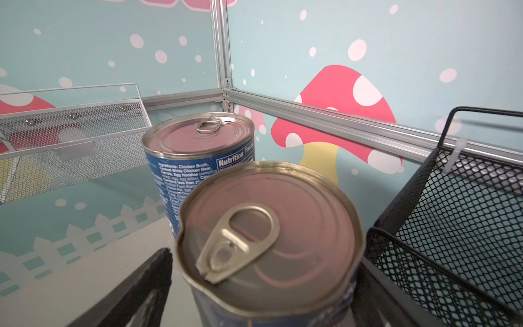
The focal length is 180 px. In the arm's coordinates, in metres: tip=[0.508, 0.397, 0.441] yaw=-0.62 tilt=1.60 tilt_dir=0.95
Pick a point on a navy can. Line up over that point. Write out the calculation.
Navy can: at (269, 235)
Where the gripper would land: (255, 260)
Offset right in the picture ≈ 0.005 m
Offset up in the picture ≈ -0.016 m (measured parallel to the ground, though from here the point appears above the landing spot)
Picture right, in the arm's axes = (cos(yaw), sin(yaw)) = (cos(-0.62), sin(-0.62)) = (0.814, -0.581)
Picture up, in the arm's axes = (-sin(yaw), cos(yaw)) = (0.581, 0.814)
Move = offset right * picture right + offset up * picture up = 0.005 * (0.814, -0.581) + (-0.016) * (0.581, 0.814) = (-0.005, -0.016) m
Goal = tip + move = (0.508, 0.397) + (-0.005, -0.016) = (0.503, 0.381) m
Distance to move = sqrt((-0.005)^2 + (-0.016)^2) = 0.017 m
Lined up already (within 0.02 m)? 0.017 < 0.02, so yes
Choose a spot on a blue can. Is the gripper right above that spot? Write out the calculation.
Blue can: at (198, 147)
Where the gripper would land: (255, 260)
Offset right in the picture ≈ -0.037 m
Offset up in the picture ≈ 0.047 m
Picture right, in the arm's axes = (cos(yaw), sin(yaw)) = (cos(-0.62), sin(-0.62)) = (0.814, -0.581)
Picture up, in the arm's axes = (-sin(yaw), cos(yaw)) = (0.581, 0.814)
Move = offset right * picture right + offset up * picture up = -0.037 * (0.814, -0.581) + 0.047 * (0.581, 0.814) = (-0.003, 0.060) m
Goal = tip + move = (0.508, 0.397) + (-0.003, 0.060) = (0.505, 0.457) m
Distance to move = sqrt((-0.003)^2 + 0.060^2) = 0.060 m
Lined up (within 0.02 m)? 0.060 >= 0.02, so no
